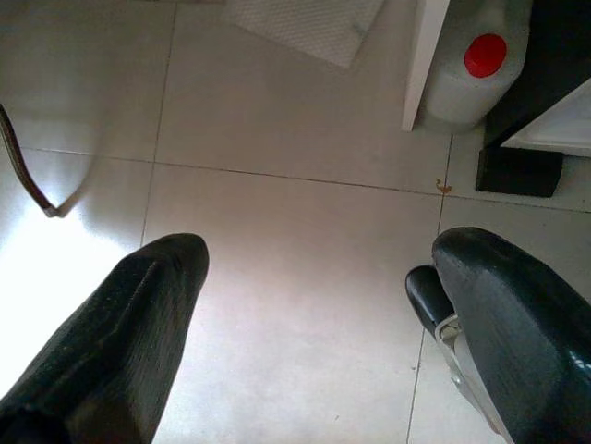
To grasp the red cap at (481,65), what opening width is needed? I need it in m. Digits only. 0.042
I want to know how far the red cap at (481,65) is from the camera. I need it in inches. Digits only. 16.3
